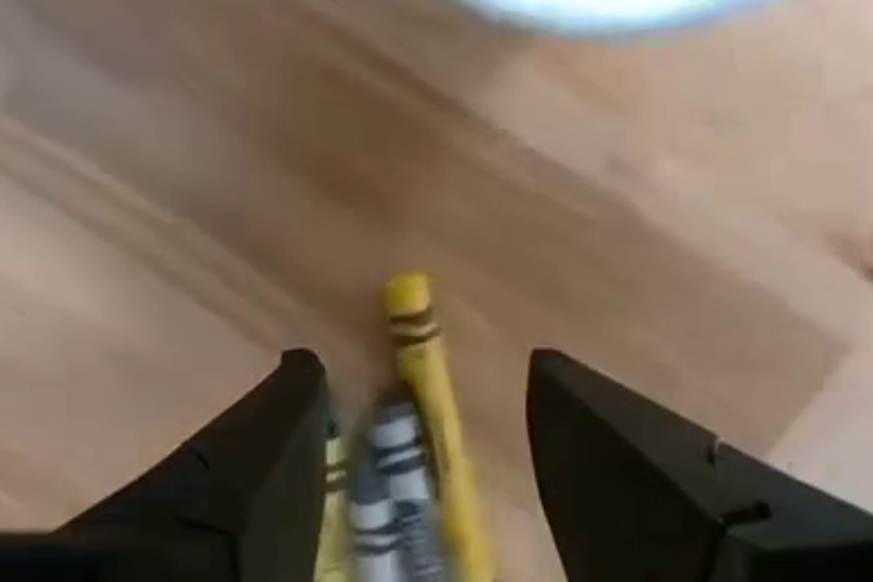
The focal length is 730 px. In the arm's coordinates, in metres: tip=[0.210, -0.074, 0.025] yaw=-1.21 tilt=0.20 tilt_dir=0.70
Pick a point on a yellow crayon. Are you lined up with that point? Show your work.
Yellow crayon: pixel (436, 441)
Spot straight below the gripper: (433, 315)
Error right in the image ≈ 0.001 m
Error up in the image ≈ -0.026 m
Image right, in the arm's axes = (cos(yaw), sin(yaw)) = (cos(-1.21), sin(-1.21)) = (0.353, -0.936)
Image up, in the arm's axes = (-sin(yaw), cos(yaw)) = (0.936, 0.353)
Move = error right * image right + error up * image up = 0.001 * (0.353, -0.936) + (-0.026) * (0.936, 0.353) = (-0.024, -0.010) m
New position = tip + move = (0.210, -0.074) + (-0.024, -0.010) = (0.186, -0.084) m
Distance to move = sqrt((-0.024)^2 + (-0.010)^2) = 0.026 m
Lined up (within 0.02 m)? 0.026 >= 0.02, so no
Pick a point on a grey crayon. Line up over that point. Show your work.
Grey crayon: pixel (400, 492)
Spot straight below the gripper: (433, 315)
Error right in the image ≈ -0.006 m
Error up in the image ≈ -0.037 m
Image right, in the arm's axes = (cos(yaw), sin(yaw)) = (cos(-1.21), sin(-1.21)) = (0.353, -0.936)
Image up, in the arm's axes = (-sin(yaw), cos(yaw)) = (0.936, 0.353)
Move = error right * image right + error up * image up = -0.006 * (0.353, -0.936) + (-0.037) * (0.936, 0.353) = (-0.037, -0.007) m
New position = tip + move = (0.210, -0.074) + (-0.037, -0.007) = (0.173, -0.081) m
Distance to move = sqrt((-0.037)^2 + (-0.007)^2) = 0.038 m
Lined up to begin with (within 0.02 m)? 0.038 >= 0.02, so no
